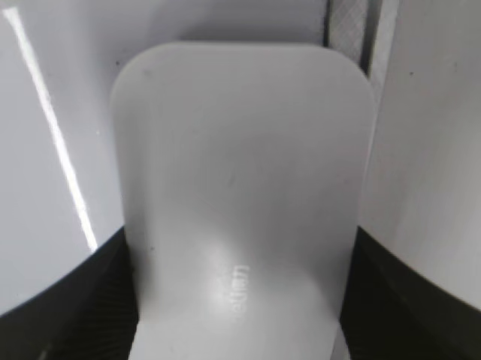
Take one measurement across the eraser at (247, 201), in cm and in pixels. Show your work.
Physical span ≈ 6.0 cm
Edges: (123, 201), (357, 201)
Span in pixels = 357 - 123 = 234 px
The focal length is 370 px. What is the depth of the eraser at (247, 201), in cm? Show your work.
Distance = focal length × physical span / span in pixels = 370 × 6.0 / 234 = 9.5 cm
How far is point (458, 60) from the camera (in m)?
0.123
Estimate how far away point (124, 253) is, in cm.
9.7
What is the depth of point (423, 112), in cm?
13.3
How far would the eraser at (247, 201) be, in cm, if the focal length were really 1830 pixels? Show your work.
Distance = focal length × physical span / span in pixels = 1830 × 6.0 / 234 = 46.9 cm
